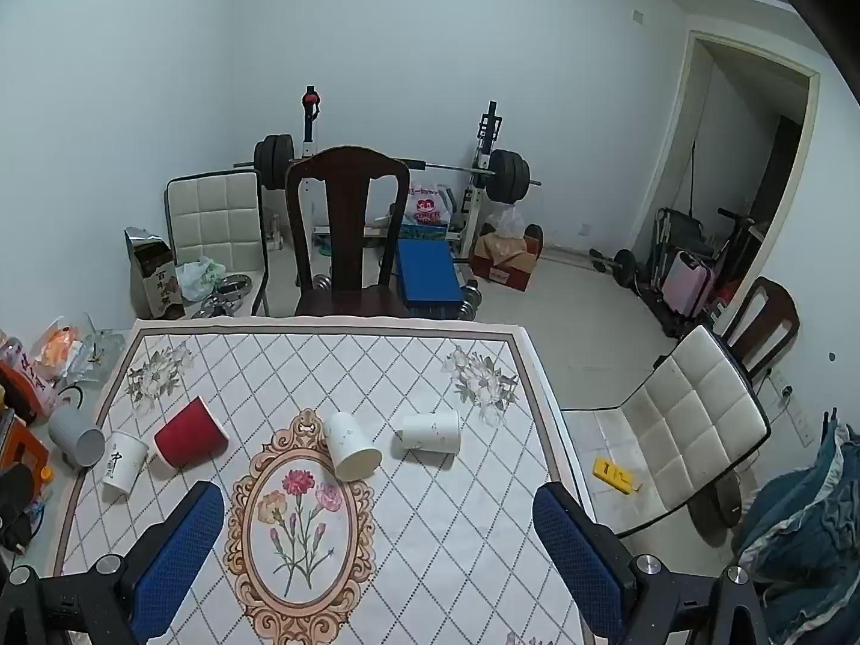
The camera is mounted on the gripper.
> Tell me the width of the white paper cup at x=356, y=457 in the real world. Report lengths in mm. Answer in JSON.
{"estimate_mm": 60}
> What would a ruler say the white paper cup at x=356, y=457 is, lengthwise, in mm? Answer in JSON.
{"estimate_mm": 105}
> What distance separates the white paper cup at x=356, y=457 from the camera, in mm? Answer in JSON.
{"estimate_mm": 520}
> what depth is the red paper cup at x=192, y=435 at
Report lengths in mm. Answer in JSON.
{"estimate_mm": 517}
